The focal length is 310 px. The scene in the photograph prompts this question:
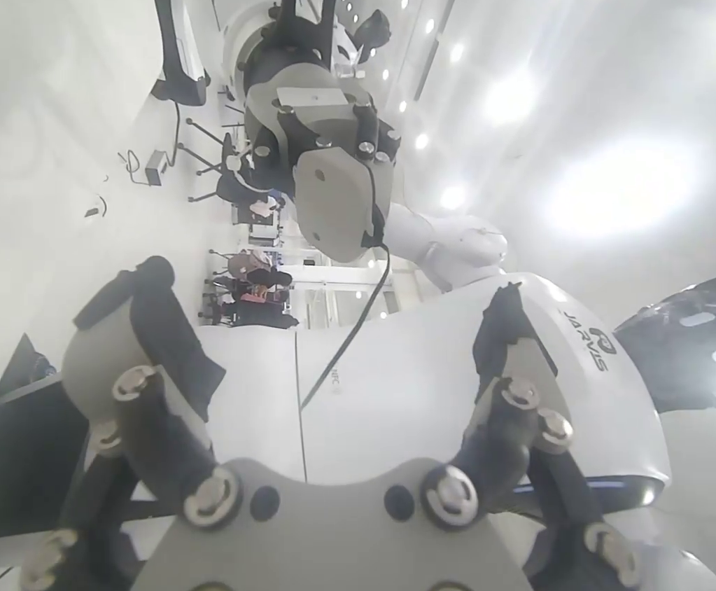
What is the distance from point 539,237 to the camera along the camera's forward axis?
4.172m

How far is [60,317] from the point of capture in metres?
1.254

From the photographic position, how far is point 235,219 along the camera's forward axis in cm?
484.3

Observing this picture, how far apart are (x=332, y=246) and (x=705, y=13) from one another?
4.517 m

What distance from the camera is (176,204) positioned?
252.9 centimetres

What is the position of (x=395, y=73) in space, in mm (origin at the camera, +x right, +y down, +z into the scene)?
(614, -3853, 5265)

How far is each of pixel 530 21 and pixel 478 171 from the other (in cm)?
170.9

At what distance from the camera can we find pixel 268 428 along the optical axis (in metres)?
0.306

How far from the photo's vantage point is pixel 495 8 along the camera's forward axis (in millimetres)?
3836

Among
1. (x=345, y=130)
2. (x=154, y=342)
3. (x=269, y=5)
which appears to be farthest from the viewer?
(x=269, y=5)

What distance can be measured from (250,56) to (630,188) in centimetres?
441.6

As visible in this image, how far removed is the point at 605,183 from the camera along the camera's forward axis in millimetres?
3529

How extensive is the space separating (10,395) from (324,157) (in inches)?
26.48

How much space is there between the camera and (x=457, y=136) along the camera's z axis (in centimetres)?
472.2

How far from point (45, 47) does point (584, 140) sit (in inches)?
180.83

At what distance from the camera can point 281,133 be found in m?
0.153

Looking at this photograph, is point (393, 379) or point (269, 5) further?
point (393, 379)

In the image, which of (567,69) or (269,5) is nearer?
(269,5)

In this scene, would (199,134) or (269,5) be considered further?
(199,134)

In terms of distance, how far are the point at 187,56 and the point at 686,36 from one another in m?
4.109

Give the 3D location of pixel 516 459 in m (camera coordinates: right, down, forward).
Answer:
(0.033, 0.034, 0.069)

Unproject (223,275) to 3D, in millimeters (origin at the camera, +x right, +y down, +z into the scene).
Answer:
(-1757, -268, 3912)

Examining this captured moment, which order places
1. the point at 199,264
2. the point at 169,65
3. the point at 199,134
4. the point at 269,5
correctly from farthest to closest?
the point at 199,264, the point at 199,134, the point at 169,65, the point at 269,5
